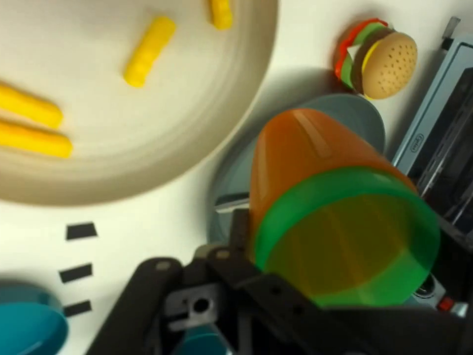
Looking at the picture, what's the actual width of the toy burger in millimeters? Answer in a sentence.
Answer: The toy burger is approximately 79 mm in width.
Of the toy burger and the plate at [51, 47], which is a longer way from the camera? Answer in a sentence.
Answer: As for the toy burger and the plate at [51, 47], the farther away is the toy burger.
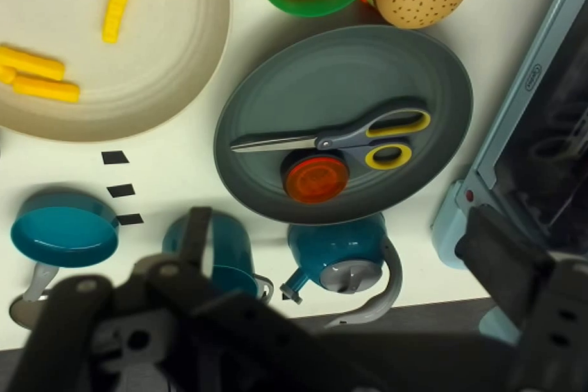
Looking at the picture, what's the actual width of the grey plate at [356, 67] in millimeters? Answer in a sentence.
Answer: The grey plate at [356, 67] is approximately 249 mm in width.
